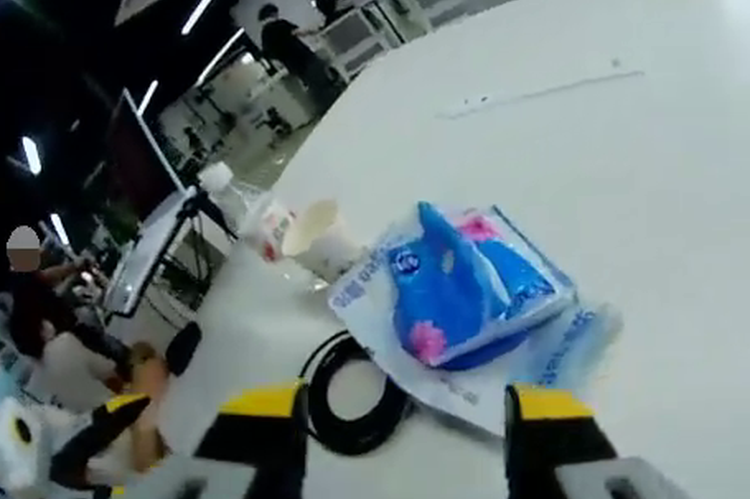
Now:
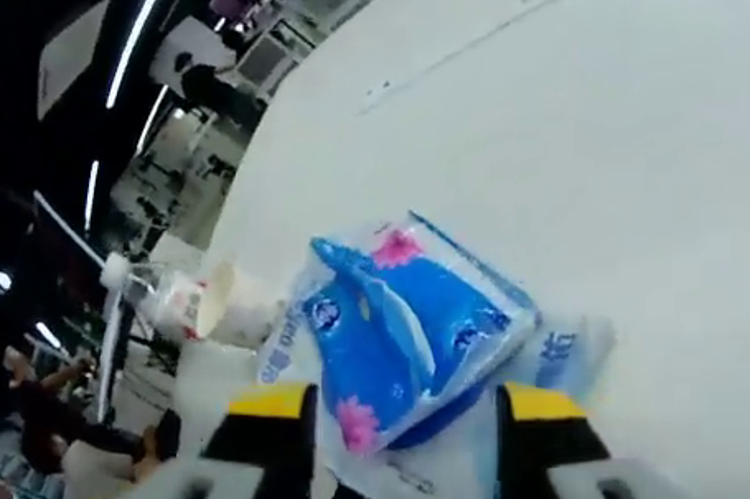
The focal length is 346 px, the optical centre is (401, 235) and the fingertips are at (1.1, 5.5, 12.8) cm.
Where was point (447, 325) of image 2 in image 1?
[513, 285]
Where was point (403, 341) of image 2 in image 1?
[484, 285]
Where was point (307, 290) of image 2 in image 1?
[394, 242]
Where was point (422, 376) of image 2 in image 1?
[495, 309]
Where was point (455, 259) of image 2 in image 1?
[523, 246]
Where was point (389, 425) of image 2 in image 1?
[456, 344]
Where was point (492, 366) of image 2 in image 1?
[538, 318]
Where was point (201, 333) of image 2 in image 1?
[287, 253]
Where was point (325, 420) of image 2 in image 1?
[391, 341]
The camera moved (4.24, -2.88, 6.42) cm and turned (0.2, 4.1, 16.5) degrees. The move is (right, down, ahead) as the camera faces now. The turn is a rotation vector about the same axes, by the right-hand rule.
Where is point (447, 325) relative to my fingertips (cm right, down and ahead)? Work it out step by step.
Same point in image 1: (513, 285)
Lens distortion: small
Corrected for the turn = (513, 285) rotated by (-0.2, -4.1, -16.5) degrees = (496, 255)
Disparity in y = 255 - 325 = -70 px
Pixels from centre = 255 - 235 = 20 px
Depth = (focal length * move down - pixels from centre * move ahead) / disparity = (346 * (-2.88) - 20 * 6.42) / (-70) = (-996.48 - 128.4) / (-70) = -1124.88 / (-70) = 16.1 cm
Right of the camera: about 2.2 cm
Down from the camera: about 4.3 cm
Offset = (right, down, depth) - fingertips = (2.2, 4.3, 16.1) - (1.1, 5.5, 12.8) = (1.1, -1.2, 3.3) cm
If I closed now, would that point be between the fingertips? no
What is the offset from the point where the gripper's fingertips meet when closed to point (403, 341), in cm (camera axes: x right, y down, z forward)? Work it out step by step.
Same point in image 1: (484, 285)
Lens distortion: small
Corrected for the turn = (484, 285) rotated by (-0.2, -4.1, -16.5) degrees = (469, 264)
Disparity in y = 264 - 341 = -77 px
Pixels from centre = 264 - 235 = 29 px
Depth = (focal length * move down - pixels from centre * move ahead) / disparity = (346 * (-2.88) - 29 * 6.42) / (-77) = (-996.48 - 186.18) / (-77) = -1182.66 / (-77) = 15.4 cm
Right of the camera: about 0.1 cm
Down from the camera: about 4.9 cm
Offset = (right, down, depth) - fingertips = (0.1, 4.9, 15.4) - (1.1, 5.5, 12.8) = (-1.0, -0.6, 2.6) cm
If I closed now, would that point be between the fingertips? no
